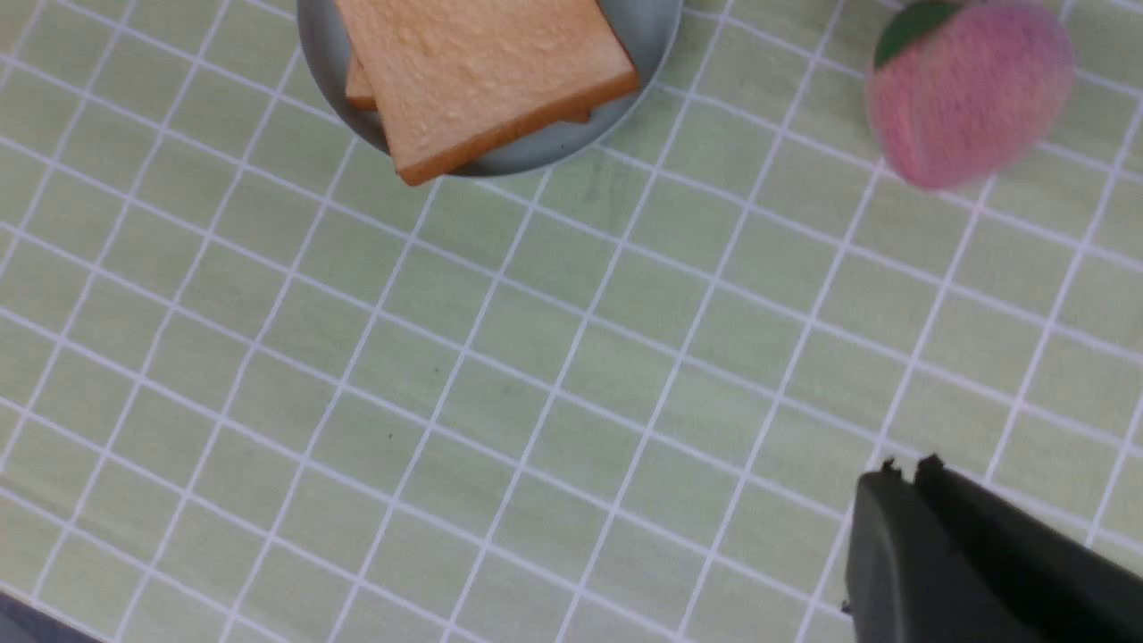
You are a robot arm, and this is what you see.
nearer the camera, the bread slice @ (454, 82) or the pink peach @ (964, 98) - The pink peach.
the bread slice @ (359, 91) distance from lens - 39 cm.
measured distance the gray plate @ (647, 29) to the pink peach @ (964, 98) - 15 cm.
